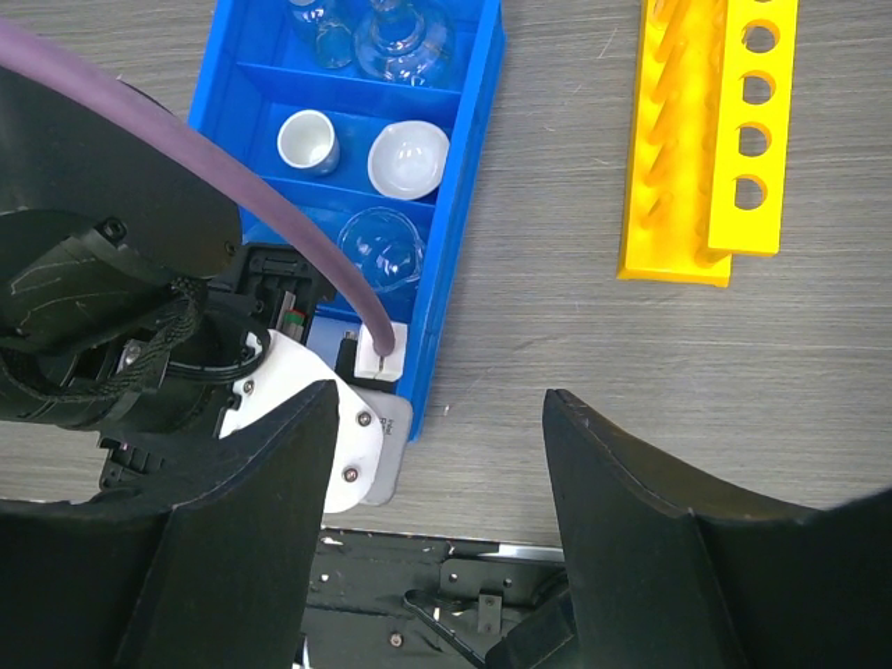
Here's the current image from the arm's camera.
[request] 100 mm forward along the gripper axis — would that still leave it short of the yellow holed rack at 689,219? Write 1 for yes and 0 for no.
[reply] 1
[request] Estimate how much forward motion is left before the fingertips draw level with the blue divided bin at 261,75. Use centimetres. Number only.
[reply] 33.0
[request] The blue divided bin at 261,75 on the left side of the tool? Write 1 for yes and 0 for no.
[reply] 1
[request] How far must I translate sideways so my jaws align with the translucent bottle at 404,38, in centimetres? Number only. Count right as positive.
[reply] -2.9
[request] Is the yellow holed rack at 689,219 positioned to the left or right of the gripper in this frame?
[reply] right
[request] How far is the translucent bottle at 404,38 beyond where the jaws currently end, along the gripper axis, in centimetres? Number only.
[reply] 31.6
